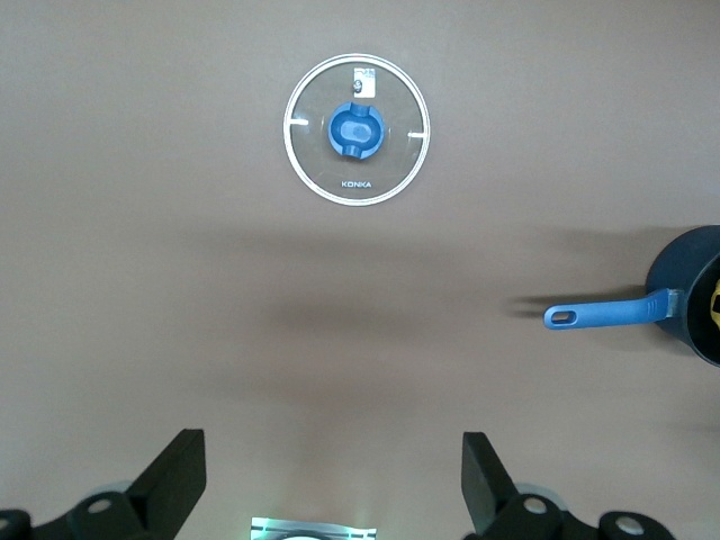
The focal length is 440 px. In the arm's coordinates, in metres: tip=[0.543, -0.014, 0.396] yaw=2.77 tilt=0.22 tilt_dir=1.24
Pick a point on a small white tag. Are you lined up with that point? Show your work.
Small white tag: pixel (363, 84)
Going straight down, the gripper lands at: (351, 227)
Gap right in the image ≈ 0.019 m
Gap up in the image ≈ 0.166 m
Image right, in the arm's axes = (cos(yaw), sin(yaw)) = (cos(2.77), sin(2.77)) = (-0.932, 0.363)
Image up, in the arm's axes = (-sin(yaw), cos(yaw)) = (-0.363, -0.932)
Move = gap right * image right + gap up * image up = 0.019 * (-0.932, 0.363) + 0.166 * (-0.363, -0.932) = (-0.078, -0.148) m
Goal = tip + move = (0.543, -0.014) + (-0.078, -0.148) = (0.465, -0.162) m
Length of the move = sqrt((-0.078)^2 + (-0.148)^2) = 0.167 m
Lined up (within 0.02 m)? 0.167 >= 0.02, so no
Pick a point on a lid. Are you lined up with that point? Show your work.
Lid: pixel (356, 126)
Going straight down, the gripper lands at: (351, 227)
Gap right in the image ≈ 0.009 m
Gap up in the image ≈ 0.120 m
Image right, in the arm's axes = (cos(yaw), sin(yaw)) = (cos(2.77), sin(2.77)) = (-0.932, 0.363)
Image up, in the arm's axes = (-sin(yaw), cos(yaw)) = (-0.363, -0.932)
Move = gap right * image right + gap up * image up = 0.009 * (-0.932, 0.363) + 0.120 * (-0.363, -0.932) = (-0.052, -0.109) m
Goal = tip + move = (0.543, -0.014) + (-0.052, -0.109) = (0.491, -0.123) m
Length of the move = sqrt((-0.052)^2 + (-0.109)^2) = 0.121 m
Lined up (within 0.02 m)? 0.121 >= 0.02, so no
